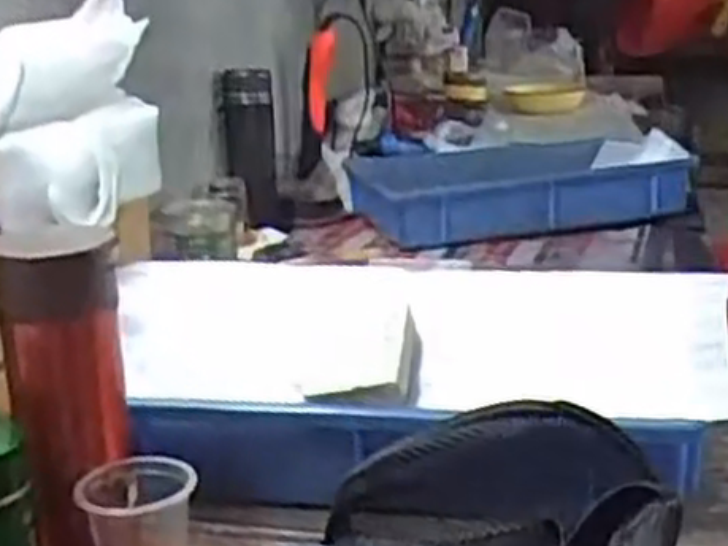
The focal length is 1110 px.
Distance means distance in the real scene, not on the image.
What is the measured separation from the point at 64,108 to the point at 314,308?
9.70 inches

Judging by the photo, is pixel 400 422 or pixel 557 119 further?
pixel 557 119

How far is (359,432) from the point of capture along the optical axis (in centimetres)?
69.0

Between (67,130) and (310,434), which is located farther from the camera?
(67,130)

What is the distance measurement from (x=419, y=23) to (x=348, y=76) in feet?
1.416

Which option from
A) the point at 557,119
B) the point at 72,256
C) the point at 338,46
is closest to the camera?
the point at 72,256

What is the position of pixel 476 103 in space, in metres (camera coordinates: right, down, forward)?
(0.203, -0.303, 2.006)

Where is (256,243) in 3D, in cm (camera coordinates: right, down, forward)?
(-12.8, -3.5, 132.4)

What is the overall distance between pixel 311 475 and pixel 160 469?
0.356 feet

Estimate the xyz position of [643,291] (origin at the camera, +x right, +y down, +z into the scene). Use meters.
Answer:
(0.205, 0.013, 0.813)

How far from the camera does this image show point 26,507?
0.594 metres

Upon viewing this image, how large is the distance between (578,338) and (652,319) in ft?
0.204

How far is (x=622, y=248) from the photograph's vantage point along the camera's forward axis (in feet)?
4.381

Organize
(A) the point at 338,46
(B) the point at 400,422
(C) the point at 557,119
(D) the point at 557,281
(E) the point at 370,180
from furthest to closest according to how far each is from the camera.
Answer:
(C) the point at 557,119
(A) the point at 338,46
(E) the point at 370,180
(D) the point at 557,281
(B) the point at 400,422

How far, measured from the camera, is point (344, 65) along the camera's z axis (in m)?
1.588

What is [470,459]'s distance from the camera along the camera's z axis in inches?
22.90

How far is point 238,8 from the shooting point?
1.437 m

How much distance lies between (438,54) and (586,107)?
1.333 ft

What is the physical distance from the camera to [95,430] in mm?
670

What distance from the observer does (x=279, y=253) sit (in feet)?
4.432

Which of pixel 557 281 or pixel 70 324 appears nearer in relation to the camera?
pixel 70 324

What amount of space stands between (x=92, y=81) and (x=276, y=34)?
0.675 meters

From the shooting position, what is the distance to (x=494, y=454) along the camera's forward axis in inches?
22.81
